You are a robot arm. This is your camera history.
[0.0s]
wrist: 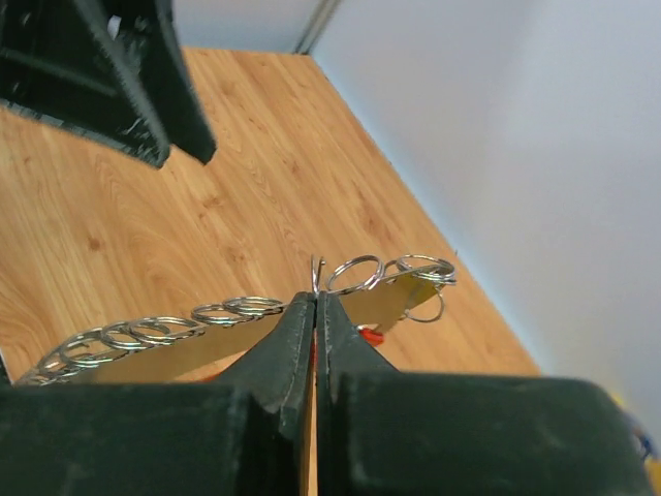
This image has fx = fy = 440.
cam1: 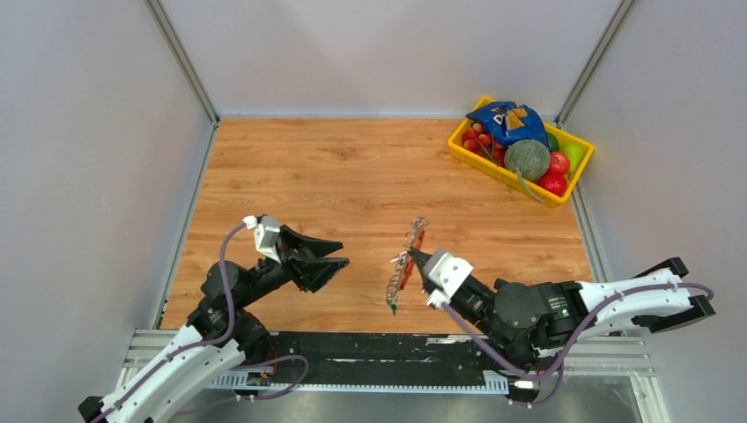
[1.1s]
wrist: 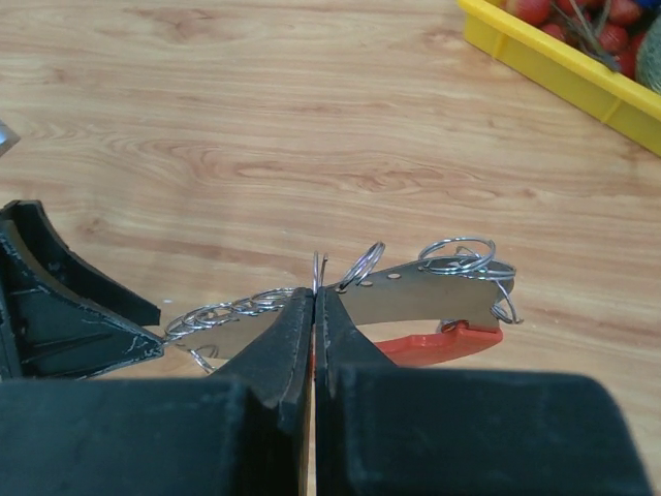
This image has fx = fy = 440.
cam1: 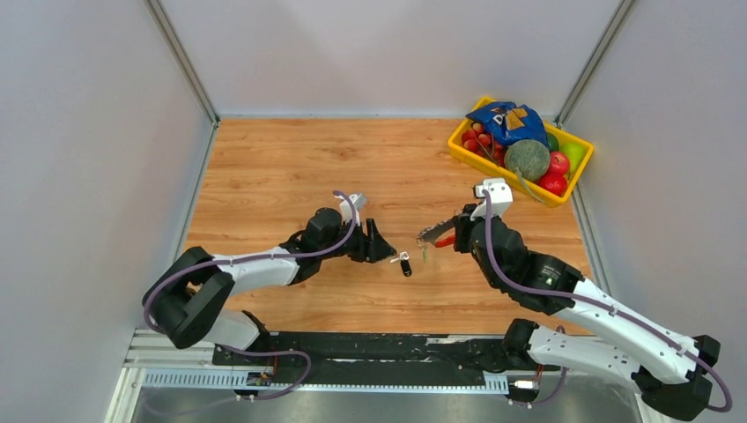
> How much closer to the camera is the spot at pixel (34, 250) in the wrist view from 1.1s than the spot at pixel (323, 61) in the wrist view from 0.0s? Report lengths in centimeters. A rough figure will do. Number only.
69
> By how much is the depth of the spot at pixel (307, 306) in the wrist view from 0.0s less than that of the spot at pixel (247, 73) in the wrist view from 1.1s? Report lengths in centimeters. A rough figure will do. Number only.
38
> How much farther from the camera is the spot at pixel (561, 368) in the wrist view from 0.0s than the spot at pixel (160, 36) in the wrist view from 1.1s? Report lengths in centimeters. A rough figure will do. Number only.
26
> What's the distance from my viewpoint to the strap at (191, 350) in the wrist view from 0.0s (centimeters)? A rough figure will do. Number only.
14
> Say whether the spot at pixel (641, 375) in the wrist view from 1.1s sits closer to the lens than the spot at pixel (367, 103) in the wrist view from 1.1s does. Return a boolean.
True
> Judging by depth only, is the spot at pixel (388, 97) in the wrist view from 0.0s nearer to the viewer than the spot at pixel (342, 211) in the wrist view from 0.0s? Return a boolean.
False
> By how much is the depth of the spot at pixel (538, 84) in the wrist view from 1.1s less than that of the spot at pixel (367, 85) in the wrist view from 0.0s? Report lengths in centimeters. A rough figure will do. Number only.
47
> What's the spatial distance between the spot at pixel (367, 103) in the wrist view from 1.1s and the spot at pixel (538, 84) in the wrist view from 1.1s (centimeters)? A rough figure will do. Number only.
18
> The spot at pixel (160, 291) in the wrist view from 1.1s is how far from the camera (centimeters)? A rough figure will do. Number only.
42
